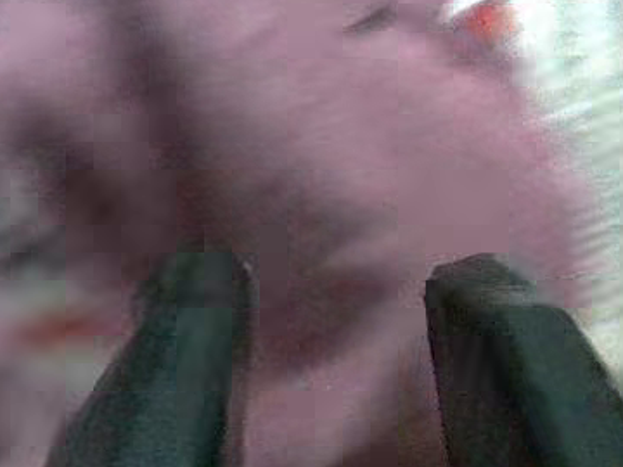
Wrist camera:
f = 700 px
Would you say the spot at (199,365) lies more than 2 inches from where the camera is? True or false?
True
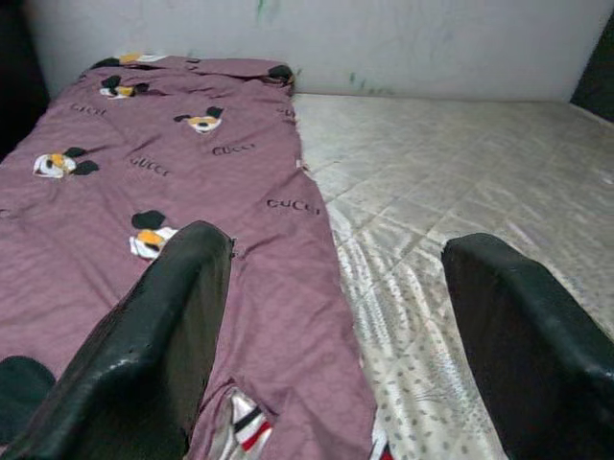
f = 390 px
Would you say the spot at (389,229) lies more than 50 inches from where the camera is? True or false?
False
